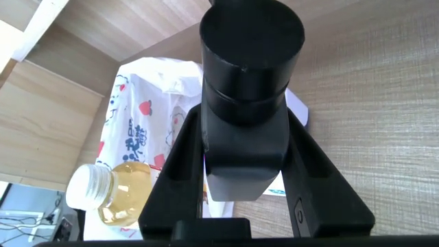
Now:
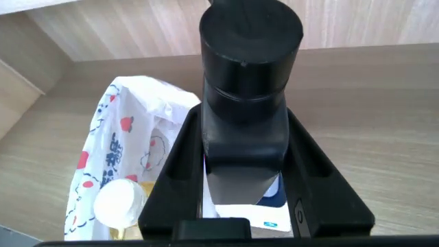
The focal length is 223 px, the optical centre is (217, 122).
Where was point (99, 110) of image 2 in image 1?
[112, 101]
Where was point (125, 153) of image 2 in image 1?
[150, 135]
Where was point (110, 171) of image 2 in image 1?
[131, 154]
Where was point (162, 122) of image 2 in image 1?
[182, 98]
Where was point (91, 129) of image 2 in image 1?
[106, 119]
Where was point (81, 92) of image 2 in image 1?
hidden
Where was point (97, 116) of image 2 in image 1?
[110, 107]
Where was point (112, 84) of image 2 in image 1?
[118, 74]
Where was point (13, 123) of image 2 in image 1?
[88, 125]
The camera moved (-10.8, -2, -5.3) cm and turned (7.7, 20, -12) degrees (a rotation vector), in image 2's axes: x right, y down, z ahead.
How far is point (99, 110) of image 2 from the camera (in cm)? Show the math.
In image 1: (112, 101)
Lens distortion: small
With the camera's turn undone = (112, 101) rotated by (-7.7, -20, 12) degrees = (1, 93)
Parallax in x = 1 - 99 = -98 px
Pixels from centre = 1 - 217 = -216 px
Depth = (focal length * move right - pixels from centre * move ahead) / parallax = (223 * (-10.8) - (-216) * (-5.3)) / (-98) = (-2408.4 - 1144.8) / (-98) = -3553.2 / (-98) = 36.3 cm
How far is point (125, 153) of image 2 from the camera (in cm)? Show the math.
In image 1: (150, 135)
Lens distortion: small
With the camera's turn undone = (150, 135) rotated by (-7.7, -20, 12) degrees = (44, 144)
Parallax in x = 44 - 125 = -81 px
Pixels from centre = 44 - 217 = -173 px
Depth = (focal length * move right - pixels from centre * move ahead) / parallax = (223 * (-10.8) - (-173) * (-5.3)) / (-81) = (-2408.4 - 916.9) / (-81) = -3325.3 / (-81) = 41.1 cm
